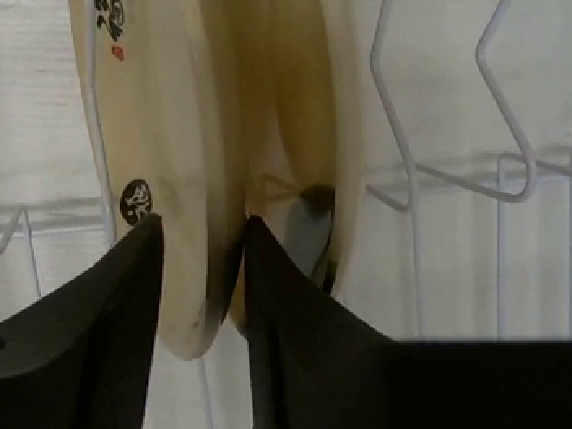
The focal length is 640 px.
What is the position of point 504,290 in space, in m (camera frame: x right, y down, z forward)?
(0.095, 0.032, 0.290)

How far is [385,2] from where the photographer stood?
247 millimetres

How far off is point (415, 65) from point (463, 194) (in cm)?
5.9

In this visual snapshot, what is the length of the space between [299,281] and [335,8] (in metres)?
0.048

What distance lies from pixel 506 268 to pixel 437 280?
0.030 m

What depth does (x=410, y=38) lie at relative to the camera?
0.253 metres

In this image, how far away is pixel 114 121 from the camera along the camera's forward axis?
23.5 cm

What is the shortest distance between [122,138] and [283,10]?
10.2cm

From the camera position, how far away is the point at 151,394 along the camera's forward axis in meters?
0.293

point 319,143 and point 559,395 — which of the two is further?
point 319,143

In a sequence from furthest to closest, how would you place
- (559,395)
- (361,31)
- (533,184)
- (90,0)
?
1. (533,184)
2. (361,31)
3. (90,0)
4. (559,395)

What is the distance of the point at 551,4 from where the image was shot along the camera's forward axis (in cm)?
25.4

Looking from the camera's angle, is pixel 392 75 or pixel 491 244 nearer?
pixel 392 75

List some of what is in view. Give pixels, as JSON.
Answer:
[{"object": "white wire dish rack", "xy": [502, 195]}]

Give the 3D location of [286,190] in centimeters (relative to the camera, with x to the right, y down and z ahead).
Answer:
(0.0, -0.6, 16.6)

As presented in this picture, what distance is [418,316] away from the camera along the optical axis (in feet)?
0.950

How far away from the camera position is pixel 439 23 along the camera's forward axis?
25.3 centimetres

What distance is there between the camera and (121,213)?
0.239 m
